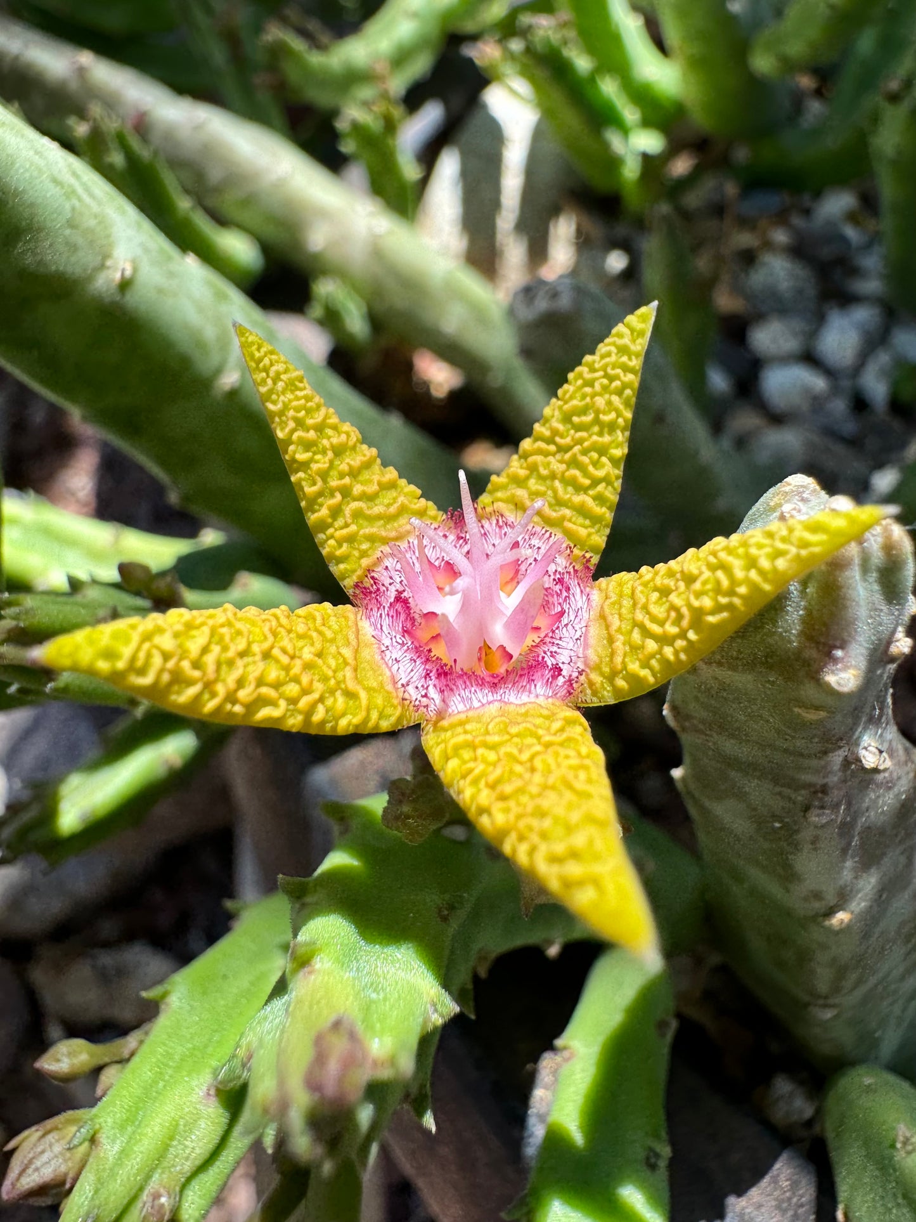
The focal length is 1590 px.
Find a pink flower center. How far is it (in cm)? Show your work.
Position in the image: (479, 611)
Edge pixels: (354, 602), (586, 614)
Apparent size = sqrt((586 - 354)**2 + (614 - 602)**2) = 232 px
Real size ~ 1.0 cm
Depth = focal length * real size / apparent size = 1590 * 1.0 / 232 = 6.9 cm
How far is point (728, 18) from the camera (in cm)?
10.8
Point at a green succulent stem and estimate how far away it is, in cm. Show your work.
Position in the image: (164, 197)
Edge pixels: (81, 121), (257, 278)
Apparent size = sqrt((257 - 81)**2 + (278 - 121)**2) = 236 px
Real size ~ 1.5 cm
Depth = focal length * real size / apparent size = 1590 * 1.5 / 236 = 10.1 cm
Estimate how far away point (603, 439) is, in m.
0.071
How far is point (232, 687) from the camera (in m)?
0.062
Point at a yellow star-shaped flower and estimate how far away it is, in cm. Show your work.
Position in the image: (477, 624)
Edge pixels: (49, 643), (861, 533)
Apparent size = sqrt((861 - 49)**2 + (643 - 533)**2) = 819 px
Real size ~ 3.5 cm
Depth = focal length * real size / apparent size = 1590 * 3.5 / 819 = 6.8 cm
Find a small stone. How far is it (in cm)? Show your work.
Position in the image: (99, 983)
Edge pixels: (32, 985), (177, 969)
Apparent size = sqrt((177 - 32)**2 + (985 - 969)**2) = 146 px
Real size ~ 1.0 cm
Depth = focal length * real size / apparent size = 1590 * 1.0 / 146 = 10.9 cm
